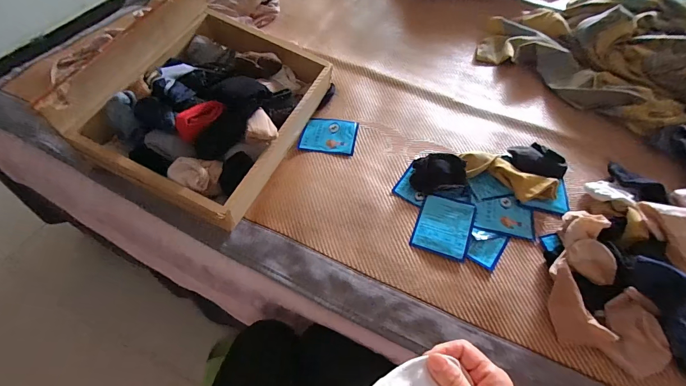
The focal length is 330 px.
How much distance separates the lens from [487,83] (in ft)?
2.48

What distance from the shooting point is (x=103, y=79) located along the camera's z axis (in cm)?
53.3

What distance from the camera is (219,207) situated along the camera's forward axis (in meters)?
0.50

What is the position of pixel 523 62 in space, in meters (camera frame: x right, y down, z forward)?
(0.418, -0.302, 0.770)

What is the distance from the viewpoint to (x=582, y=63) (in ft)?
2.50

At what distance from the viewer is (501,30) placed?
83.7 cm

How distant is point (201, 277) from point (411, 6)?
87.2 centimetres

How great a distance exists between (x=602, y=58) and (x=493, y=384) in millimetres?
776

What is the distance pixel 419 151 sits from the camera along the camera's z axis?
64.4cm

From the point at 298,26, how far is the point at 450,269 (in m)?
0.71

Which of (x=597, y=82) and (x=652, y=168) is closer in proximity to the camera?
(x=652, y=168)

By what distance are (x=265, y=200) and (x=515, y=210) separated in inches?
16.79

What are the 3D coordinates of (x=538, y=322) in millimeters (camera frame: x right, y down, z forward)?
(271, 179, 461)

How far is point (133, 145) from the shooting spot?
1.848 feet

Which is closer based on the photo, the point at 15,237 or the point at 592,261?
the point at 592,261

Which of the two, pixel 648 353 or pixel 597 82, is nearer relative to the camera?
pixel 648 353

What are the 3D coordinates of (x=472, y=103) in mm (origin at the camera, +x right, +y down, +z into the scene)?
(283, -195, 724)

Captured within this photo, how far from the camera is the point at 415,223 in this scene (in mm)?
553

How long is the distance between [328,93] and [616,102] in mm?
586

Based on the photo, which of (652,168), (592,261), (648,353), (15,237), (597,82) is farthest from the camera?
(15,237)

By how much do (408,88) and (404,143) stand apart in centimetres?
16.1

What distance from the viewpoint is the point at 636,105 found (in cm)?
65.5

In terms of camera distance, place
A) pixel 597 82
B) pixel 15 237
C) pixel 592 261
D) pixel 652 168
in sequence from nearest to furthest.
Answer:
pixel 592 261 < pixel 652 168 < pixel 597 82 < pixel 15 237
